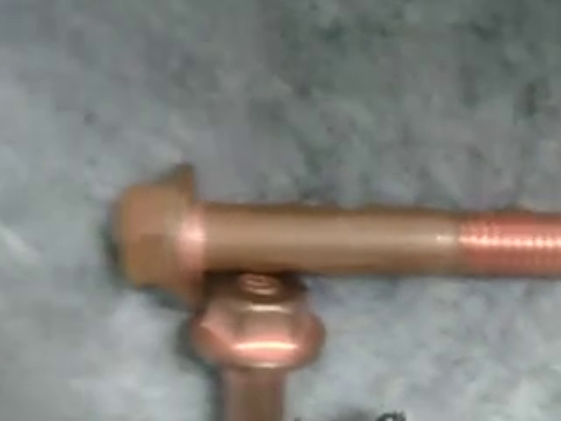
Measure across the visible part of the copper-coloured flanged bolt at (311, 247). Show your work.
True size ≈ 6.6 cm
Edges: (113, 225), (559, 276)
Size in pixels = sqrt((559 - 113)^2 + (276 - 225)^2) = 449 px
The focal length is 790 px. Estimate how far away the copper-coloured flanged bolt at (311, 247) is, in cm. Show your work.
Distance = focal length * true size / size in pixels = 790 * 6.6 / 449 = 11.6 cm
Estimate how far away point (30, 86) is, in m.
0.113
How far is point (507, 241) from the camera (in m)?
0.114
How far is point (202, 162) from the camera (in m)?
0.116
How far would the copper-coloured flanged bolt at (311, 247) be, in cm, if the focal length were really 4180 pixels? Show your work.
Distance = focal length * true size / size in pixels = 4180 * 6.6 / 449 = 61.4 cm
